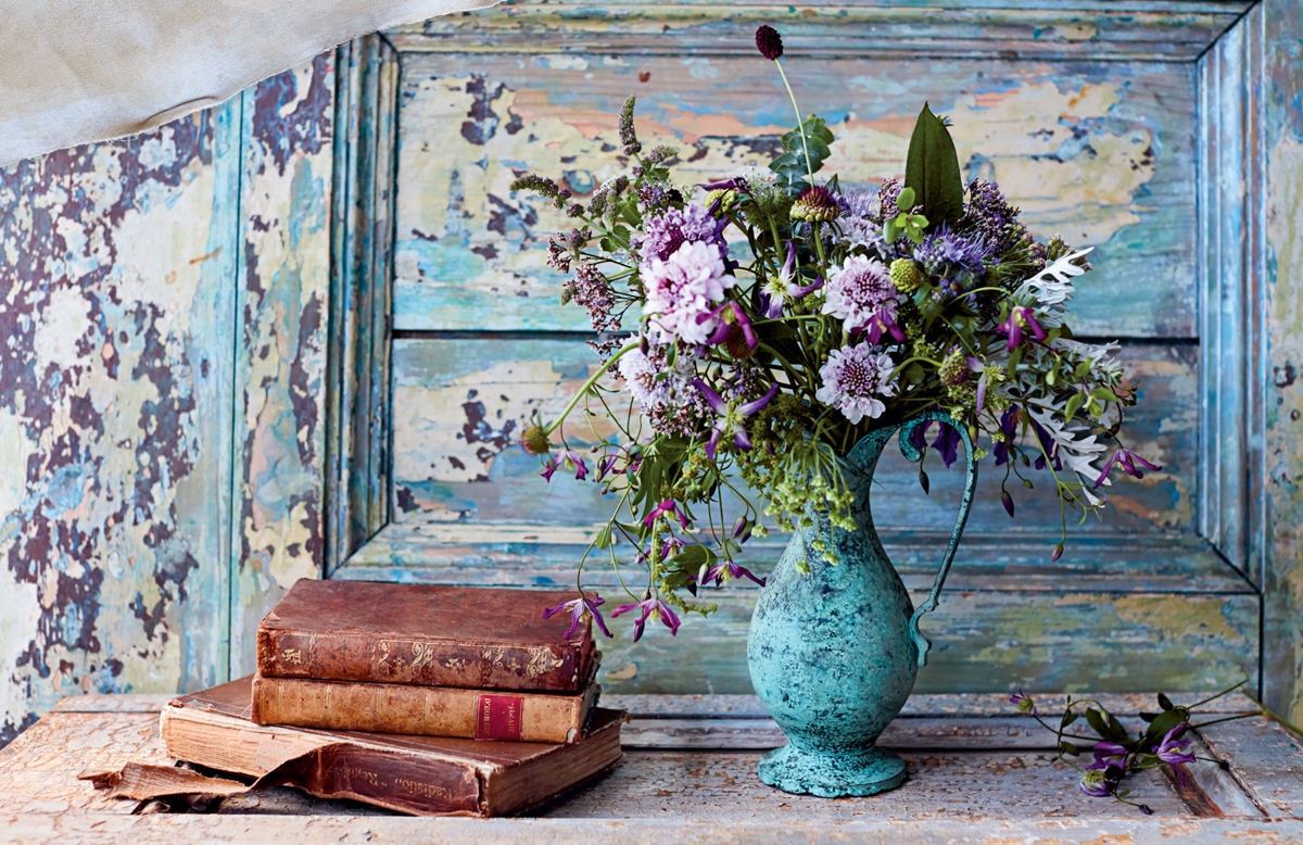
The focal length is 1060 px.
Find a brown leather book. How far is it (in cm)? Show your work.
Pixel: (383, 758)
Endpoints: (164, 734), (614, 766)
Size in the image = sqrt((614 - 164)**2 + (766 - 734)**2) = 451 px
Physical size ~ 28.1 cm
Depth = focal length * physical size / size in the image = 1060 * 28.1 / 451 = 66.0 cm
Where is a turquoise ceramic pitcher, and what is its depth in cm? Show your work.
Pixel: (843, 641)
Endpoints: (809, 792), (890, 427)
Size in the image = sqrt((890 - 809)**2 + (792 - 427)**2) = 374 px
Physical size ~ 23.9 cm
Depth = focal length * physical size / size in the image = 1060 * 23.9 / 374 = 67.7 cm
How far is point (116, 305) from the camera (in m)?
0.923
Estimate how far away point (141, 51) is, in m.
0.800
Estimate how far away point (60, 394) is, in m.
0.922
